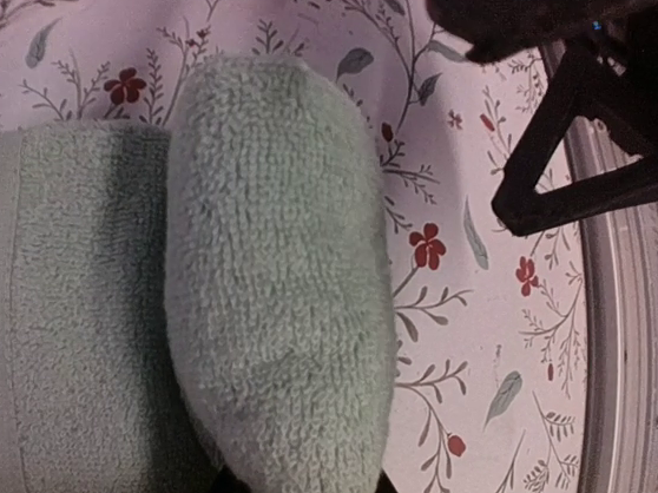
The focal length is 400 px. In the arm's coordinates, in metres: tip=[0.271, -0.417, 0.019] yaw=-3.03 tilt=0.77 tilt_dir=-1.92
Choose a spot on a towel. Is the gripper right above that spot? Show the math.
Towel: pixel (278, 307)
Spot straight below the gripper: (277, 446)
Gap right in the picture: about -0.017 m
Gap up in the picture: about 0.037 m
Picture right, in the arm's axes = (cos(yaw), sin(yaw)) = (cos(-3.03), sin(-3.03)) = (-0.994, -0.111)
Picture up, in the arm's axes = (-sin(yaw), cos(yaw)) = (0.111, -0.994)
Move = gap right * picture right + gap up * picture up = -0.017 * (-0.994, -0.111) + 0.037 * (0.111, -0.994) = (0.021, -0.035) m
New position = tip + move = (0.271, -0.417) + (0.021, -0.035) = (0.292, -0.452) m
Length of the move = sqrt(0.021^2 + (-0.035)^2) = 0.041 m
Lined up (within 0.02 m)? 0.041 >= 0.02, so no
